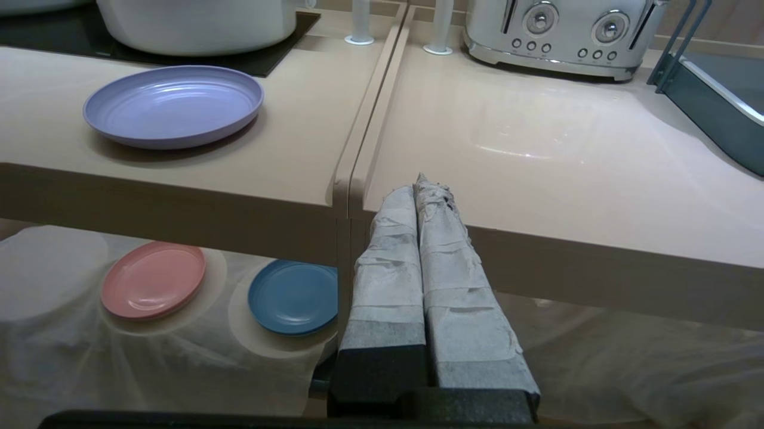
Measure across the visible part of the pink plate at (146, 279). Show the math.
Physical size ≈ 18.9 cm
Endpoints: (107, 274), (198, 287)
Size in the image = √((198 - 107)² + (287 - 274)²) = 92 px
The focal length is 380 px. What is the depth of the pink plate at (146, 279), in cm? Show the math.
Depth = focal length × physical size / size in the image = 380 × 18.9 / 92 = 78.1 cm
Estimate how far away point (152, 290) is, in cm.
75.6
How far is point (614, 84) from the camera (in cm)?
64.8
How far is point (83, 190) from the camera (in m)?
0.386
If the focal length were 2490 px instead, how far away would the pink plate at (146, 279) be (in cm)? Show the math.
Depth = focal length × physical size / size in the image = 2490 × 18.9 / 92 = 511.5 cm
